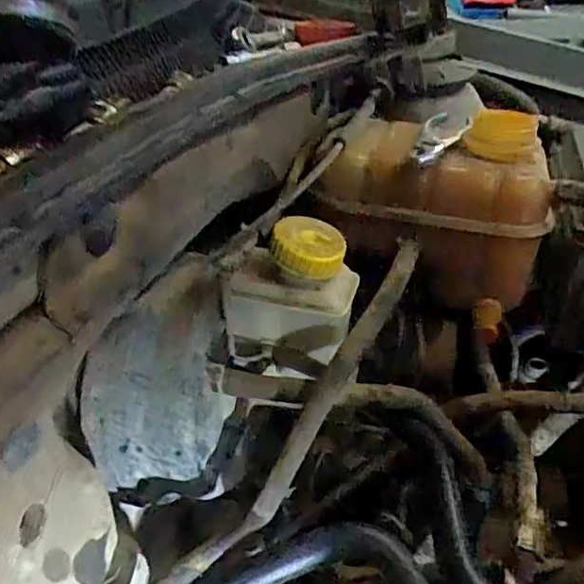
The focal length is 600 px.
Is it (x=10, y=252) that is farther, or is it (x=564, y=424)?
(x=564, y=424)

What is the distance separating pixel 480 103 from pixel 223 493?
19.41 inches

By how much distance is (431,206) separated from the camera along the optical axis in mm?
477

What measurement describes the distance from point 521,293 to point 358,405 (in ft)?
0.577

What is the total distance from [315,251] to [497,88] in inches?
15.79

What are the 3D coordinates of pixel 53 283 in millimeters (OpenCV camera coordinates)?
(-107, -4, 268)

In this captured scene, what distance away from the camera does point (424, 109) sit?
2.059 ft

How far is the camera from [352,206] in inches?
19.18

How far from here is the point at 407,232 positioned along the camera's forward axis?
1.581 feet

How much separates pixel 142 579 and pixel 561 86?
682 millimetres

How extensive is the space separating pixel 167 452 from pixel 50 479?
0.088 m

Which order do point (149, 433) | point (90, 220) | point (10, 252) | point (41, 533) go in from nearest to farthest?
point (10, 252)
point (90, 220)
point (41, 533)
point (149, 433)

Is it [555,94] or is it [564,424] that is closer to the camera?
[564,424]

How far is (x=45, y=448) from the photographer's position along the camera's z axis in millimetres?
363

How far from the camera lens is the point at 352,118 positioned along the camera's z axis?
55.6cm

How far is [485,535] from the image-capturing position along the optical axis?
1.537ft

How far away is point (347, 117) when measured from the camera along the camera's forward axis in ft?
1.829

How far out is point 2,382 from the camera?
24.5cm

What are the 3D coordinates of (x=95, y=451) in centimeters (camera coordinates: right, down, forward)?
(-14.4, 11.7, 43.9)

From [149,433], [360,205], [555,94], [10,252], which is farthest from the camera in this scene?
[555,94]

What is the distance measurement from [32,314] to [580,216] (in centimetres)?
40.1

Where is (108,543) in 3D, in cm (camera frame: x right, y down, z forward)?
(-12.7, 17.4, 41.3)

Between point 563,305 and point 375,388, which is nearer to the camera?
point 375,388
